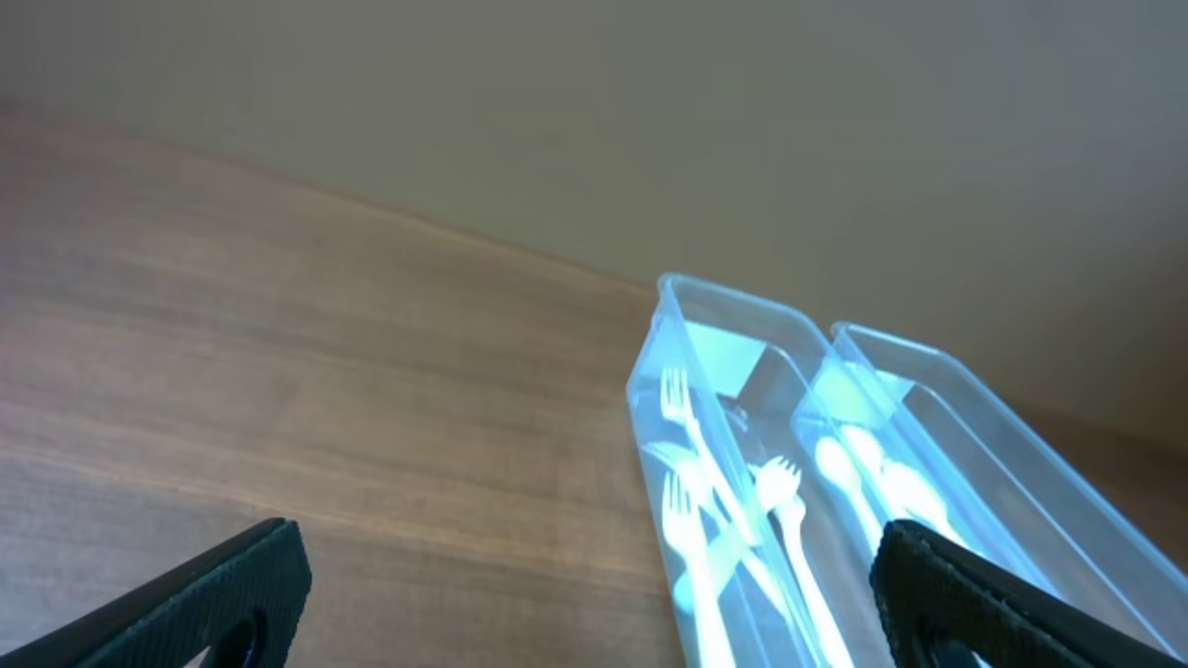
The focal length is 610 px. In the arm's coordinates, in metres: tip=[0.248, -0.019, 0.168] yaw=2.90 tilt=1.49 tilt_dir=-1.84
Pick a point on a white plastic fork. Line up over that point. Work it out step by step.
White plastic fork: pixel (682, 529)
Going straight down, the gripper lands: below the image
Offset right in the image ≈ 0.108 m
Offset up in the image ≈ 0.163 m
Image right, in the arm's axes = (cos(yaw), sin(yaw)) = (cos(2.90), sin(2.90)) = (-0.971, 0.239)
Image up, in the arm's axes = (-sin(yaw), cos(yaw)) = (-0.239, -0.971)
Move = offset right · image right + offset up · image up = 0.108 · (-0.971, 0.239) + 0.163 · (-0.239, -0.971) = (-0.144, -0.132) m
Target = tip + move = (0.248, -0.019) + (-0.144, -0.132) = (0.104, -0.151) m
Distance to move = √((-0.144)² + (-0.132)²) = 0.195 m
Lined up before the move (within 0.02 m)? 0.195 ≥ 0.02, so no
